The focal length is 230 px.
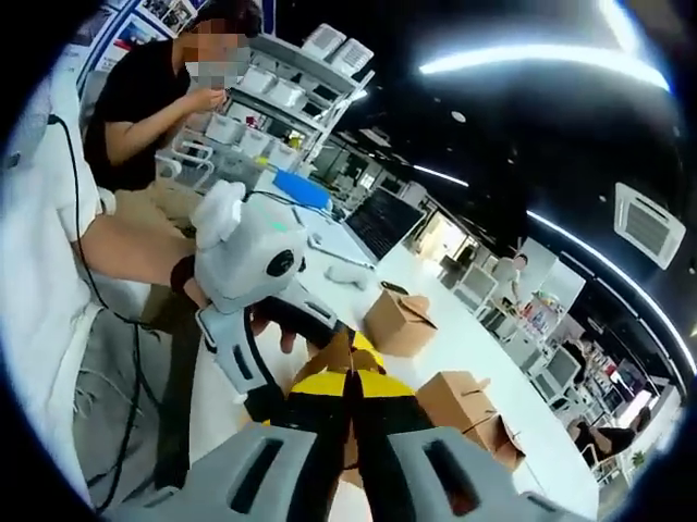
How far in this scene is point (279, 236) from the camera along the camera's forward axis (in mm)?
138

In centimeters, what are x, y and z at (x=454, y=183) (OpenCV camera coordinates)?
(233.9, -181.6, 466.0)

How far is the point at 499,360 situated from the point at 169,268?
1.004 metres

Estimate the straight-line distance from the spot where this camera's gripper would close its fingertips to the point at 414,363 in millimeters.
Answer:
341

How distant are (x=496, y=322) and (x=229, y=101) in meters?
5.699

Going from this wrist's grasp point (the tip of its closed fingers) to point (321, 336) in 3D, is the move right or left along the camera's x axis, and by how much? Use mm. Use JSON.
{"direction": "left", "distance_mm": 38}

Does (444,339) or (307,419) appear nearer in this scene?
(307,419)

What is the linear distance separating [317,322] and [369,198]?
2.797 ft

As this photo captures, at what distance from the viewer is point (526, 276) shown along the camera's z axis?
3.845 meters

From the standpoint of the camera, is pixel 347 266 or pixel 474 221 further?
pixel 474 221

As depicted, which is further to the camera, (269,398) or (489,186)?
(489,186)

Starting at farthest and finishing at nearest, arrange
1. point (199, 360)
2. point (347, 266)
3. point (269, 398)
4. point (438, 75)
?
point (438, 75) > point (347, 266) > point (199, 360) > point (269, 398)

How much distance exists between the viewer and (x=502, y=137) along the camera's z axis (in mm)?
2204

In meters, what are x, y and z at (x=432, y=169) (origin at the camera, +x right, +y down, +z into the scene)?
(1.894, -2.201, 4.850)

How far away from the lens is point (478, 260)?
4937 mm

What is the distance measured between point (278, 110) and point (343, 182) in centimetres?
393.9

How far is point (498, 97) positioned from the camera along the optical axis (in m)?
1.585

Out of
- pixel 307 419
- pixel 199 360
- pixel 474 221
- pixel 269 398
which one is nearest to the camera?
pixel 307 419

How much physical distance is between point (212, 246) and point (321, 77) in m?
2.555

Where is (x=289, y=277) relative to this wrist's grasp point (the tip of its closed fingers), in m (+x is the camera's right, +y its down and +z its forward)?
(-0.062, -0.043, 0.052)

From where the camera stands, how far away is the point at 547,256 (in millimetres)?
3581

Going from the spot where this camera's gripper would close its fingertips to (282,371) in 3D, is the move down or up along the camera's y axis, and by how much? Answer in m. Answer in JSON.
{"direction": "down", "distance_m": 0.075}

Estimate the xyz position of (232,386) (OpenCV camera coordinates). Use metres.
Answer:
(-0.122, 0.127, 0.186)

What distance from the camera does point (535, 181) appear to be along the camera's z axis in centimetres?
240.5

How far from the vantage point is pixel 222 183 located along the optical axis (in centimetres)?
12.4

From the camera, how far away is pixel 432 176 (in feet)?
16.173

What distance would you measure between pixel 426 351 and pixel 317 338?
37.9 centimetres
